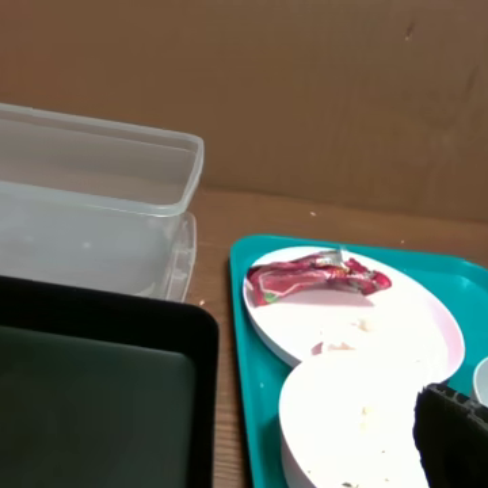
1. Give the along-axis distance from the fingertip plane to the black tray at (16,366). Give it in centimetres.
Around 16.1 centimetres
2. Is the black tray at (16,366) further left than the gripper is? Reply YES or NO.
YES
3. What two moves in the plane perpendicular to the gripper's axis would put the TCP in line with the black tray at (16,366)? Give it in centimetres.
Left: 13.0 centimetres / down: 13.3 centimetres
